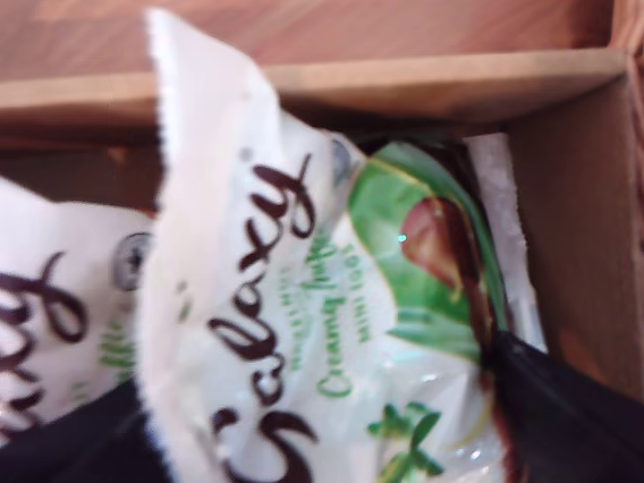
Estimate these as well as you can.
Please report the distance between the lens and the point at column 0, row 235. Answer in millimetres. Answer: 104
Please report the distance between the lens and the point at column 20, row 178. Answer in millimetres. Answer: 169
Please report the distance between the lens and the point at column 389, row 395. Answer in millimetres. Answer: 113
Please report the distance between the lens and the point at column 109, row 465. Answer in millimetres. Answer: 88
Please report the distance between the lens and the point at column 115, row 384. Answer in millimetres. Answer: 113
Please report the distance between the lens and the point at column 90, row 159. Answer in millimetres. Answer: 171
